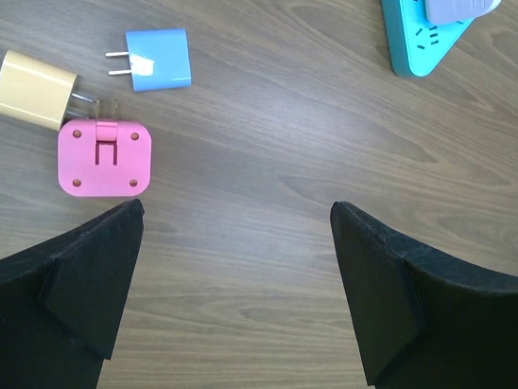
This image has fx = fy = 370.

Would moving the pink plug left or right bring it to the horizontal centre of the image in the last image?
right
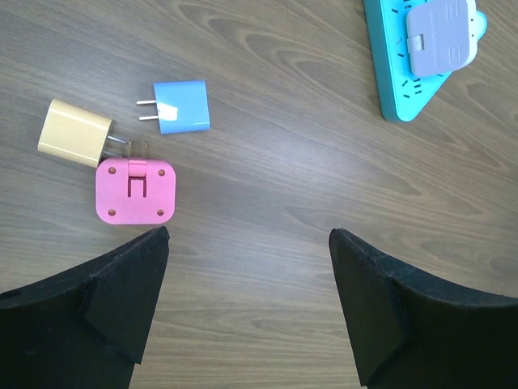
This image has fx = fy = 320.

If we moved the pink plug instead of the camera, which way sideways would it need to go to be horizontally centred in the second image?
right
